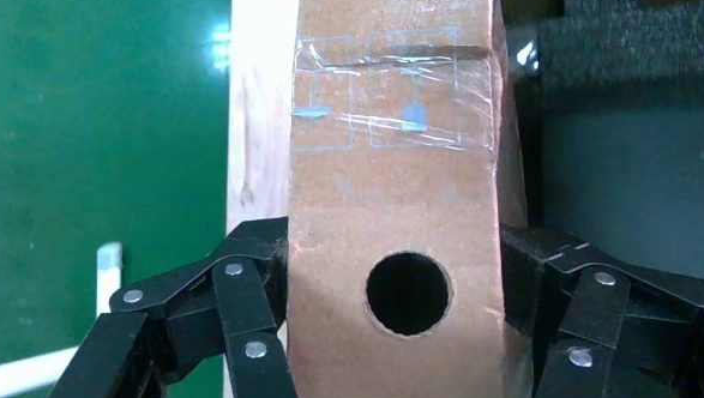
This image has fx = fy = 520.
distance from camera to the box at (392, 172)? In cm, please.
About 13.3 cm.
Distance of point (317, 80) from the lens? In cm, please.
Somewhere near 14.1 cm.
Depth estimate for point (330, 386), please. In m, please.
0.128 m from the camera.
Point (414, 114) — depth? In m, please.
The camera is 0.134 m from point (414, 114).
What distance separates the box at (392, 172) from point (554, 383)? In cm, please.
I get 6.4 cm.
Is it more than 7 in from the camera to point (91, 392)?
No.
